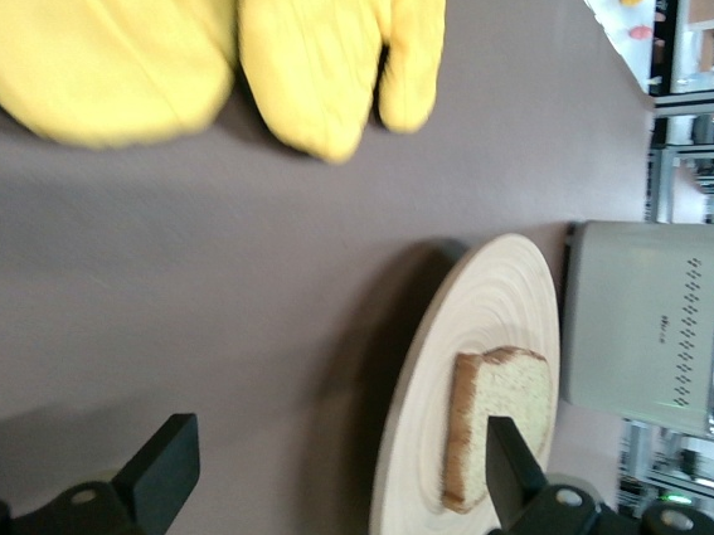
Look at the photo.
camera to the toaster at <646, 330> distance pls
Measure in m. The distance between the lens and the toaster at <646, 330> is 0.549 metres.
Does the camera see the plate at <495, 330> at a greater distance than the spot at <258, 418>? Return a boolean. True
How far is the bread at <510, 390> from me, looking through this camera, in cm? The camera sees the bread at <510, 390> at a depth of 37.0 centimetres.
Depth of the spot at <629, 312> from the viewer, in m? In this image, the depth of the spot at <629, 312> is roughly 0.561 metres.
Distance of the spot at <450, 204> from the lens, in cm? Measured from the camera, the spot at <450, 204> is 35.6 centimetres away.
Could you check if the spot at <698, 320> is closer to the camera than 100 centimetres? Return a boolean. True
